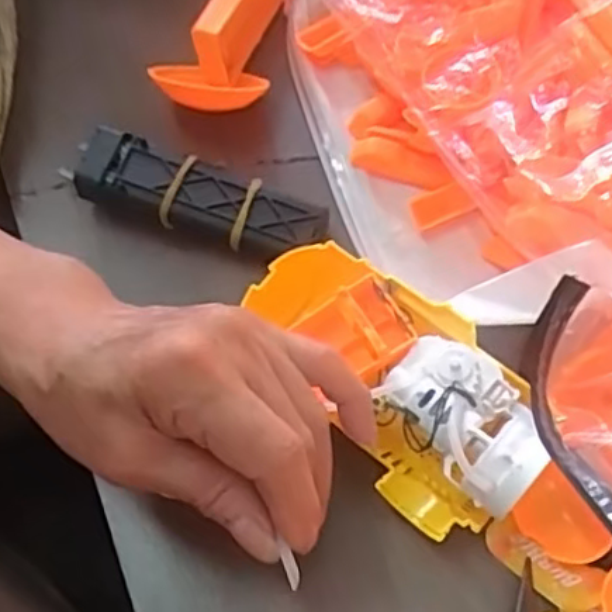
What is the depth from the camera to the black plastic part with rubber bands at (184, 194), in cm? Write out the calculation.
Edges: (79, 153), (323, 241)
Real size across the line of sight ~ 11.7 cm
Size in the image = sqrt((323 - 79)**2 + (241 - 153)**2) = 259 px
Focal length ~ 810 px
Depth = focal length * real size / size in the image = 810 * 11.7 / 259 = 36.6 cm
